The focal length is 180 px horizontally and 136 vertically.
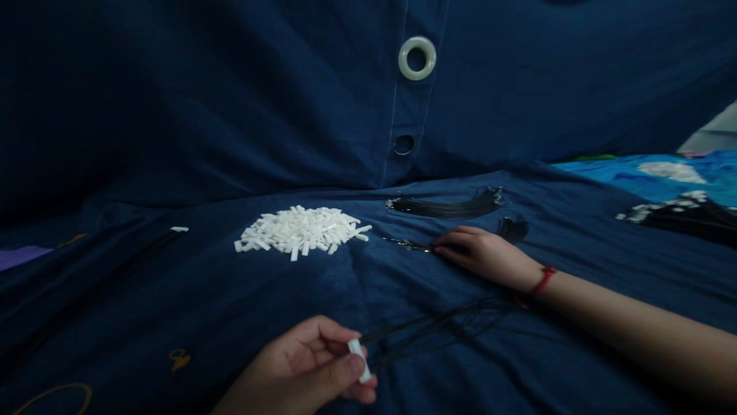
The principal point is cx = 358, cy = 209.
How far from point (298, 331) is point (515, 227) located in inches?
16.05

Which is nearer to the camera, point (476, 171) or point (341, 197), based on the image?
point (341, 197)

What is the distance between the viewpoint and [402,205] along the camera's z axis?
16.59 inches

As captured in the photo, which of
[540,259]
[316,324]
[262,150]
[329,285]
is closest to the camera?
[316,324]

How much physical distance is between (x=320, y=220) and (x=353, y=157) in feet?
0.619

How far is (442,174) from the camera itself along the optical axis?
51.2 cm

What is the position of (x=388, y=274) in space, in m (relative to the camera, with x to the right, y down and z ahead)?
(0.041, 0.119, 0.253)

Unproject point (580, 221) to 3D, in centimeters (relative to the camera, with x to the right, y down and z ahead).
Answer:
(42.4, 3.2, 35.0)

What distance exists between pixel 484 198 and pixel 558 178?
0.846ft

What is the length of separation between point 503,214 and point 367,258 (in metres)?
0.324

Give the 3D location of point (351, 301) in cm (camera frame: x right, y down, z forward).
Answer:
(-0.9, 14.9, 22.0)

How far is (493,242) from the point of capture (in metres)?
0.231

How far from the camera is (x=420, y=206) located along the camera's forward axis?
41.8cm

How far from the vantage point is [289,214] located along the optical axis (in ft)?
1.180

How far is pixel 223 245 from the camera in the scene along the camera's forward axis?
1.034ft

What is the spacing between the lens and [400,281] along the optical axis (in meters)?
0.242

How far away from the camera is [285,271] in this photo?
262 mm

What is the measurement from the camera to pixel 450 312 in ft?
0.663

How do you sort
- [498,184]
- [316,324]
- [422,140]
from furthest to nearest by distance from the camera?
[498,184]
[422,140]
[316,324]

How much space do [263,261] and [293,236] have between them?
6.4cm

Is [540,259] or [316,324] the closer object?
[316,324]

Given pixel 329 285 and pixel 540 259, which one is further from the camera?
pixel 540 259

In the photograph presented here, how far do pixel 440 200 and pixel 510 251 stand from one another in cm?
24.6
